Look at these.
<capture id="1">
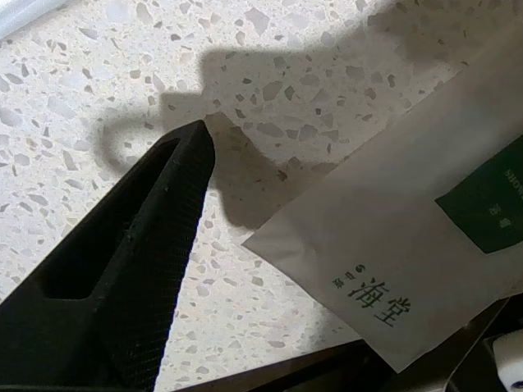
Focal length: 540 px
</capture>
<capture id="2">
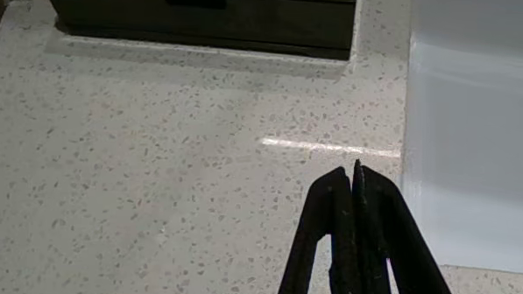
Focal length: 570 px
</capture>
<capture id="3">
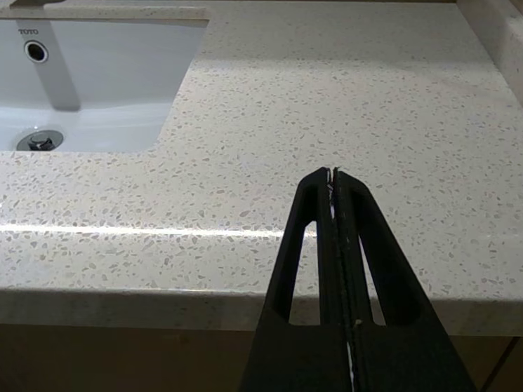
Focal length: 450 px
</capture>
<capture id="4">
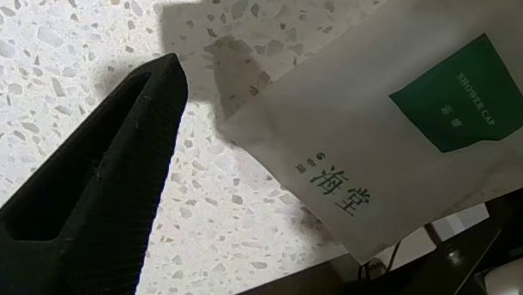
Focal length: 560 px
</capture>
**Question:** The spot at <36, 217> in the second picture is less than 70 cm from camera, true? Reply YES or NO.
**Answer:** YES.

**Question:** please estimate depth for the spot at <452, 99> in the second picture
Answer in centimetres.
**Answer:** 57.2 cm.

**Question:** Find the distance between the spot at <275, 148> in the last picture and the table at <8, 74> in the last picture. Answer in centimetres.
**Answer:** 8.1 cm.

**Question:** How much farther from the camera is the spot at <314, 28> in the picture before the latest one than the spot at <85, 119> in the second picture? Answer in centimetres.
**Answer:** 6.9 cm.

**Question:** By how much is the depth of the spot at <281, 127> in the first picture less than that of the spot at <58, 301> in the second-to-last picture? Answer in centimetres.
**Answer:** 12.2 cm.

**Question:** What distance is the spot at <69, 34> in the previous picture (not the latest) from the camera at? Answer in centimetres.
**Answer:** 59.6 cm.

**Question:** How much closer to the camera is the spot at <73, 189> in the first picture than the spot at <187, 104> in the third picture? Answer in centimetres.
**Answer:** 22.8 cm.

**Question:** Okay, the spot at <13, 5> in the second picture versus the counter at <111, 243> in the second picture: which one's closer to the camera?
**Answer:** The counter at <111, 243> in the second picture.

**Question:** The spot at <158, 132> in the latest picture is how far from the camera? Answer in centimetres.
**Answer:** 11.0 cm.

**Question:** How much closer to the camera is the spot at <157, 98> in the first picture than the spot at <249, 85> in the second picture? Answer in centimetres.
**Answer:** 29.1 cm.

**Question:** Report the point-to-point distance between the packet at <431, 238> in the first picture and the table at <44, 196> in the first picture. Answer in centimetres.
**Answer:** 11.0 cm.

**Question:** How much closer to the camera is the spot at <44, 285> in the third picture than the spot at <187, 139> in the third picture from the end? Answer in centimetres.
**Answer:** 15.2 cm.

